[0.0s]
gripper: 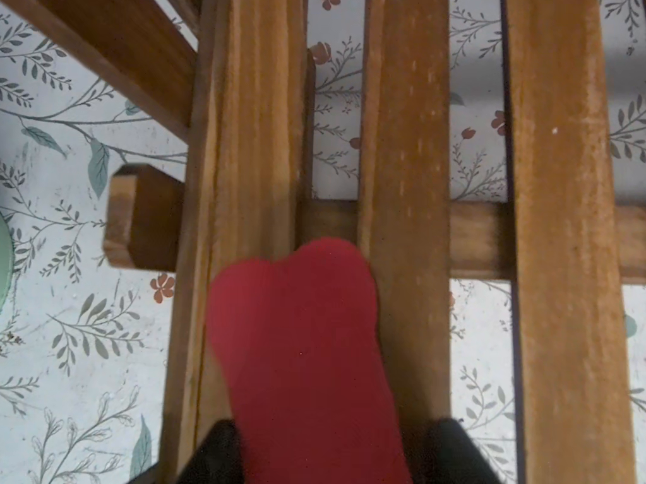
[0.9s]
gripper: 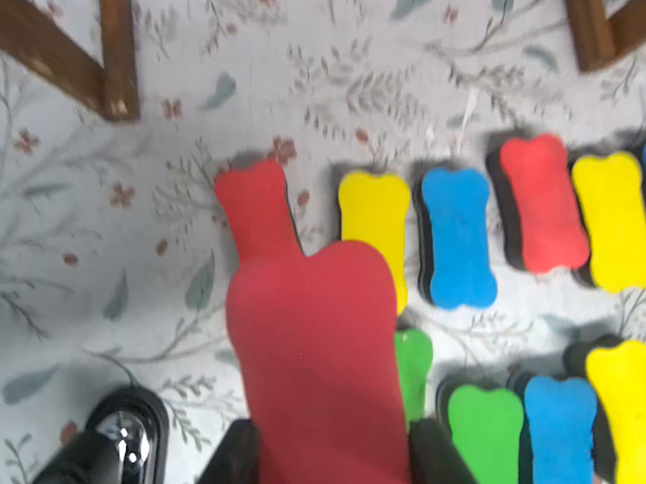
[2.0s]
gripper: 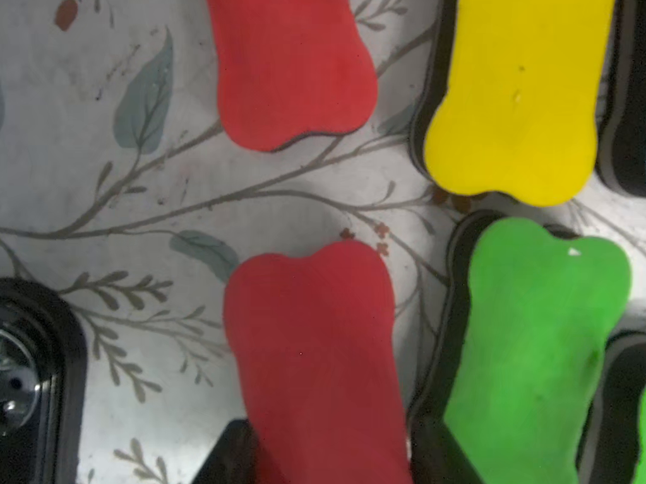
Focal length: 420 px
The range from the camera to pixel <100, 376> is 12.9 cm.
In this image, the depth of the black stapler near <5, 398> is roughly 11.9 cm.
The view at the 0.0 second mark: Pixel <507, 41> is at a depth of 11.1 cm.
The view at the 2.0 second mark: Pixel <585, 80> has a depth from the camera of 9.1 cm.
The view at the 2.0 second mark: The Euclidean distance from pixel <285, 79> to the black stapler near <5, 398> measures 10.9 cm.
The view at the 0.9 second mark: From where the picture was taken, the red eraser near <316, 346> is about 9.6 cm away.
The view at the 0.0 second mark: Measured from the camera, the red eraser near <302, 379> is 9.4 cm away.
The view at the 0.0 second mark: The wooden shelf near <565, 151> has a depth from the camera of 10.5 cm.
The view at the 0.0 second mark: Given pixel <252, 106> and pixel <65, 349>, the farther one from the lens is pixel <65, 349>.
